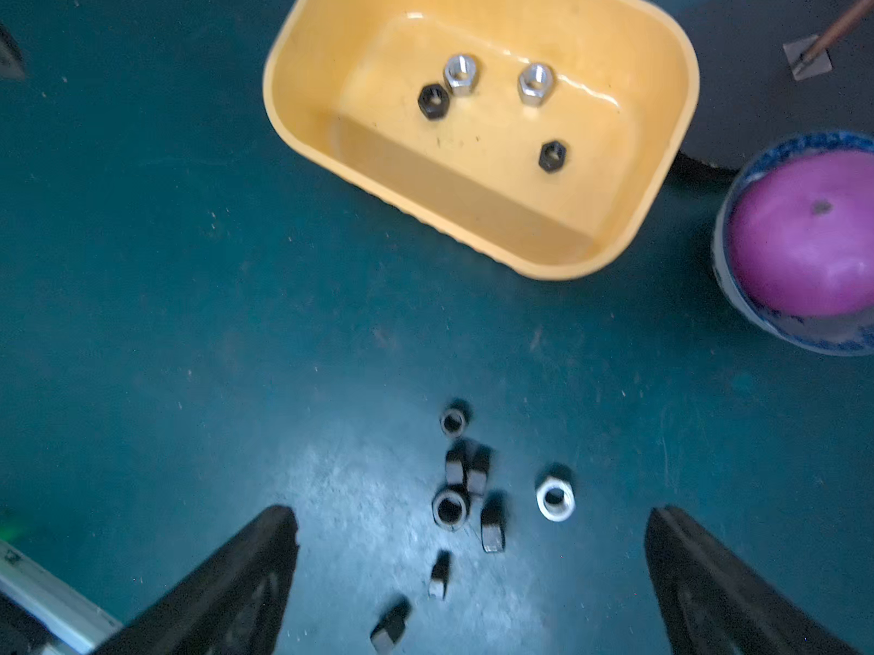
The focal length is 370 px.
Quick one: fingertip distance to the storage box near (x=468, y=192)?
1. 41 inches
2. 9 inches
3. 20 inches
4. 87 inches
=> 2
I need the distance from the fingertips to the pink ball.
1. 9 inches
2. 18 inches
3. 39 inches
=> 1
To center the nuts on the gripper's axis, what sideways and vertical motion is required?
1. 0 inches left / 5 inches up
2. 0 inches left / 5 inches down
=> 1
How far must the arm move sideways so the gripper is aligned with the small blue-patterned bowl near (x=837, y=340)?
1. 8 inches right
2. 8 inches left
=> 1
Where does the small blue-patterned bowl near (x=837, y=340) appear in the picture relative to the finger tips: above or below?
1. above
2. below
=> 1
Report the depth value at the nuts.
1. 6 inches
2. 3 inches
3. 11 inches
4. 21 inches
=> 3
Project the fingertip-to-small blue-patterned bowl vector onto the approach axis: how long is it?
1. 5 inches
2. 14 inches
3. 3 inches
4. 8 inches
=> 1
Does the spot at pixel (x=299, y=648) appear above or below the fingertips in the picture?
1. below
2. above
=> 1
